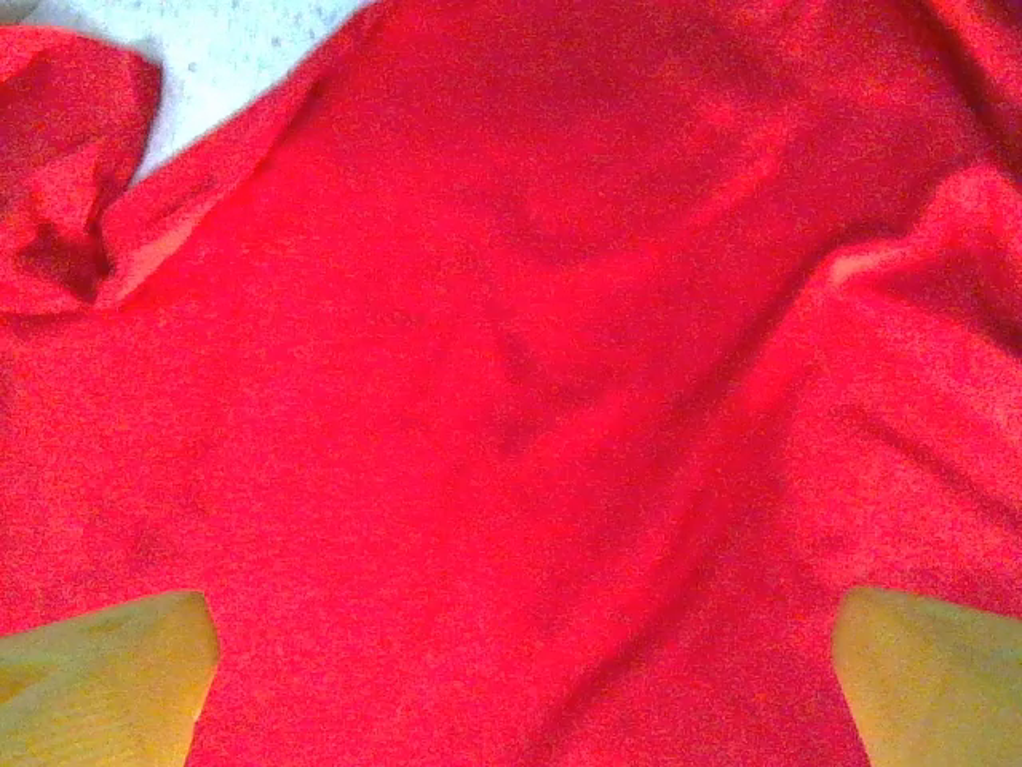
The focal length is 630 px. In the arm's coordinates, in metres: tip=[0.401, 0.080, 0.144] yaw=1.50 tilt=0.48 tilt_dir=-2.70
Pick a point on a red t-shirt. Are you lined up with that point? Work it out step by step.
Red t-shirt: at (562, 342)
Spot straight below the gripper: (611, 474)
Gap right in the picture ≈ -0.017 m
Gap up in the picture ≈ 0.045 m
Picture right, in the arm's axes = (cos(yaw), sin(yaw)) = (cos(1.50), sin(1.50)) = (0.071, 0.997)
Picture up, in the arm's axes = (-sin(yaw), cos(yaw)) = (-0.997, 0.071)
Move = gap right × picture right + gap up × picture up = -0.017 × (0.071, 0.997) + 0.045 × (-0.997, 0.071) = (-0.046, -0.014) m
New position = tip + move = (0.401, 0.080) + (-0.046, -0.014) = (0.355, 0.066) m
Distance to move = √((-0.046)² + (-0.014)²) = 0.048 m
Lined up (within 0.02 m)? 0.048 ≥ 0.02, so no
